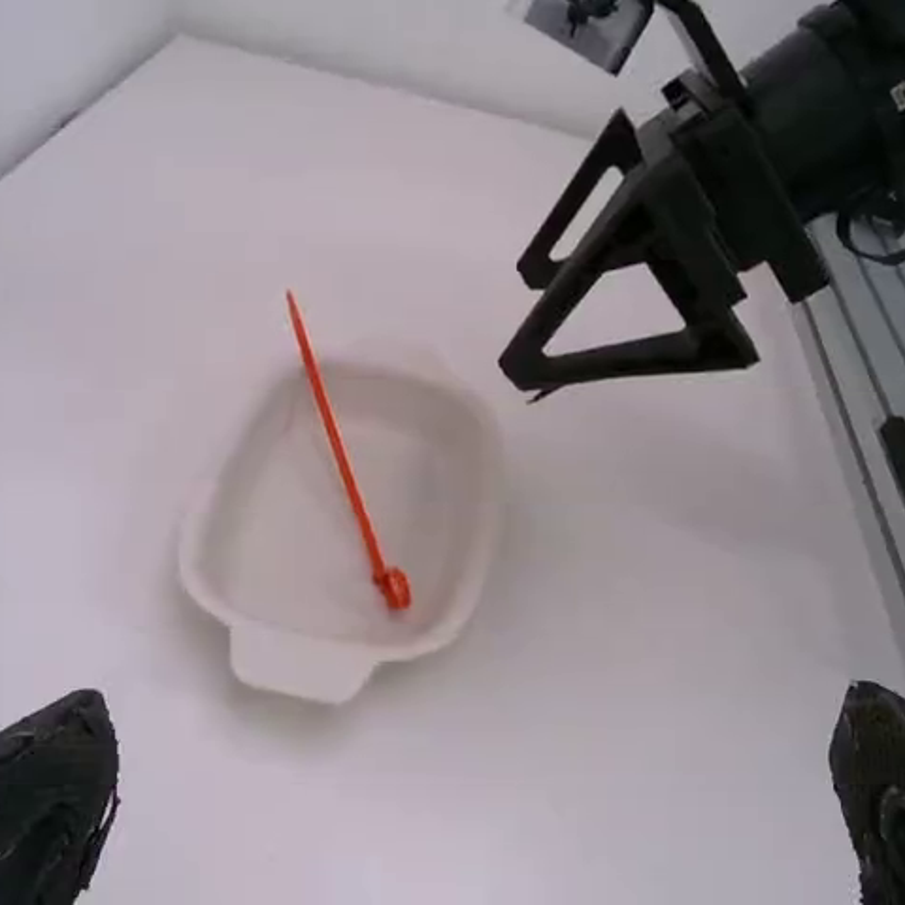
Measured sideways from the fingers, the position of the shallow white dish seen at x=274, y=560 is 10.3 cm left.
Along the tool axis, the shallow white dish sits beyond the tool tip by 25.0 cm.
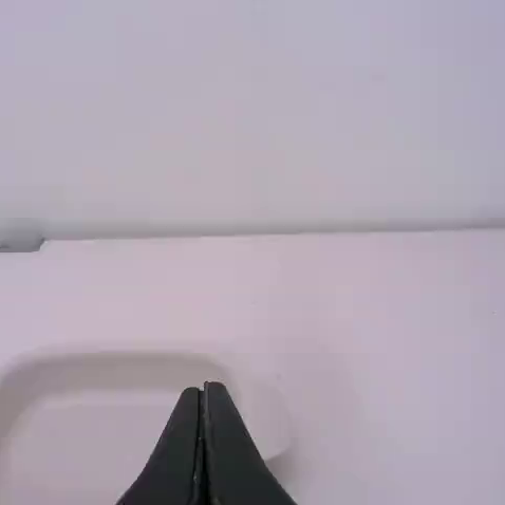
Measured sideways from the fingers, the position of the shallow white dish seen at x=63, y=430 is 10.6 cm left.
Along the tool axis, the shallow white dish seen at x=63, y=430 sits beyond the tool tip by 15.2 cm.
